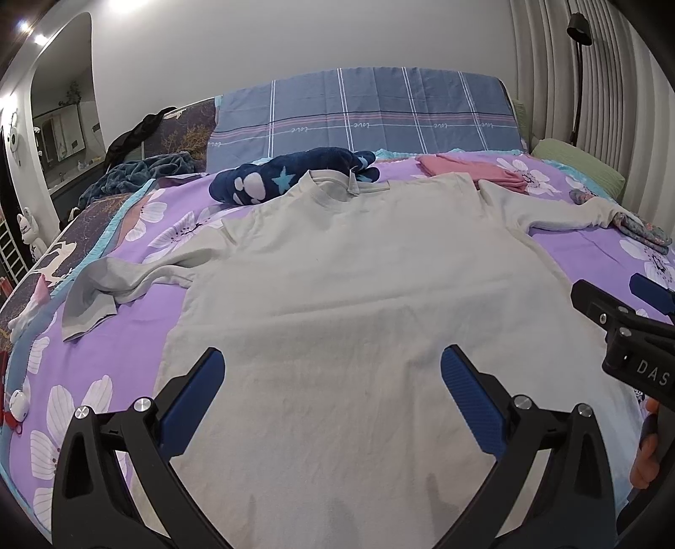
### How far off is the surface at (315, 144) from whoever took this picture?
The z-distance from the camera to the surface at (315, 144) is 90.6 cm.

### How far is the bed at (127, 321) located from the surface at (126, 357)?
The distance separating the bed at (127, 321) and the surface at (126, 357) is roughly 7.6 cm.

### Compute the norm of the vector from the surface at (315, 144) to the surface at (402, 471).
In the real scene, the surface at (315, 144) and the surface at (402, 471) are separated by 100.5 cm, point to point.

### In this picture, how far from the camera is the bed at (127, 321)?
The distance between the lens and the bed at (127, 321) is 26.3 cm.

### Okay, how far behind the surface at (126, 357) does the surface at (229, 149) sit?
The difference in camera distance, the surface at (229, 149) minus the surface at (126, 357), is 67.2 cm.

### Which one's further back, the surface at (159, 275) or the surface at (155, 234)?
Depth comparison of the surface at (159, 275) and the surface at (155, 234): the farther is the surface at (155, 234).

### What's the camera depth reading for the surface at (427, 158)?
The surface at (427, 158) is at a depth of 55.3 cm.

